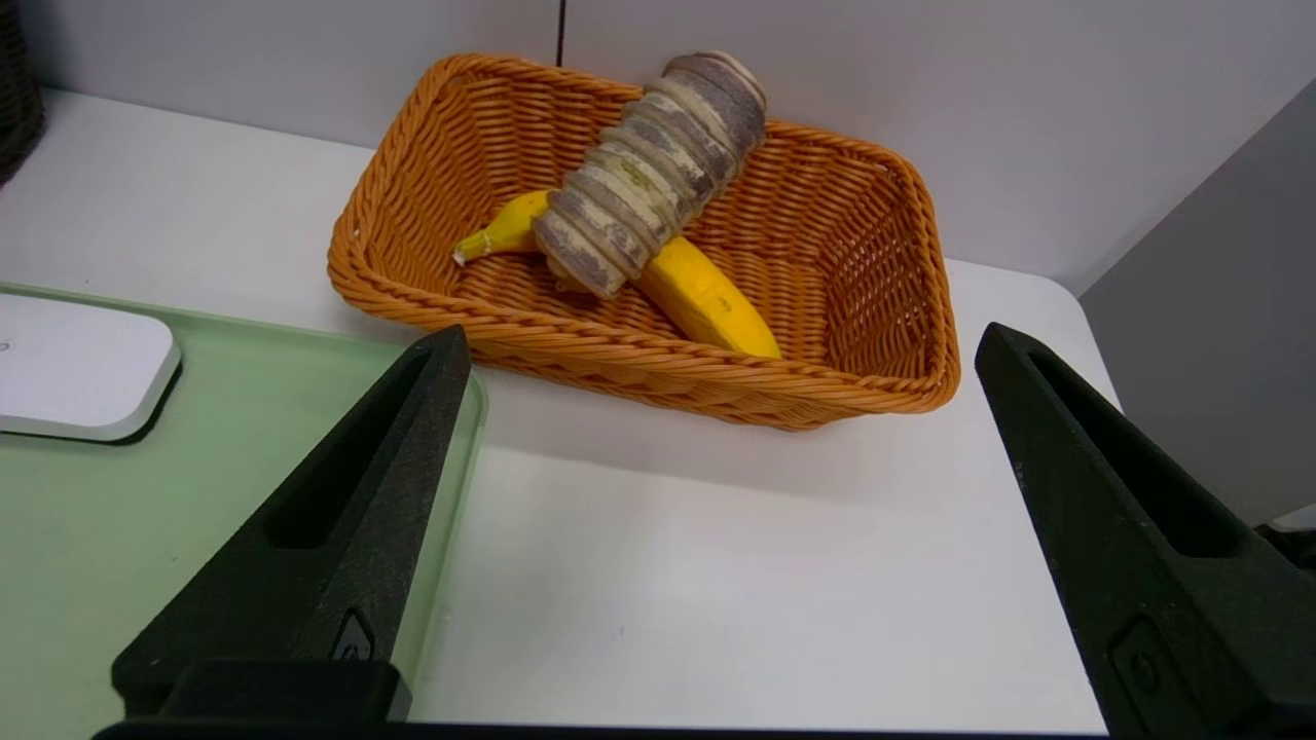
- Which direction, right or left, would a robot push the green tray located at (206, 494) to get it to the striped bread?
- Right
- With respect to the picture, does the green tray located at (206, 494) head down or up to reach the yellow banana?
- Up
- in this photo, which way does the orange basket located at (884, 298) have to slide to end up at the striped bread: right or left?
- Left
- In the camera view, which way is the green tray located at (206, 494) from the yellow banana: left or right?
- Left
